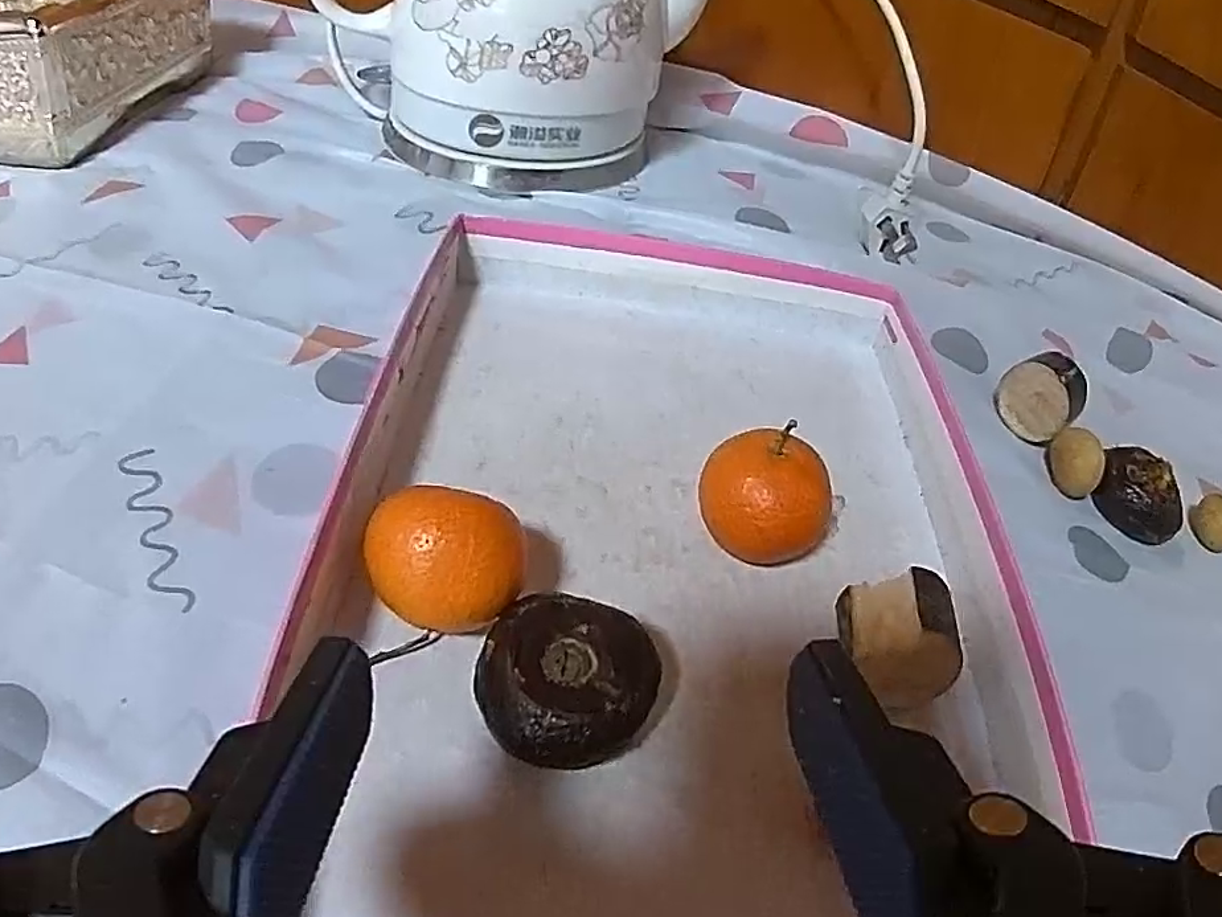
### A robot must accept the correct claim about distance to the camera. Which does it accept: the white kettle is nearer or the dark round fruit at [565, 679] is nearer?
The dark round fruit is nearer

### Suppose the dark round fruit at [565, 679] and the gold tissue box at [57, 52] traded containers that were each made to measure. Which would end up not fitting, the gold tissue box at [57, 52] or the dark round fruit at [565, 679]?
The gold tissue box

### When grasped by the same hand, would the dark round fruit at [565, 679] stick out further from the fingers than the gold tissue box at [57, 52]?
No

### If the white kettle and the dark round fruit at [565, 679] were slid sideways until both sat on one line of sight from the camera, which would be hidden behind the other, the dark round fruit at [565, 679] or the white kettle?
The white kettle

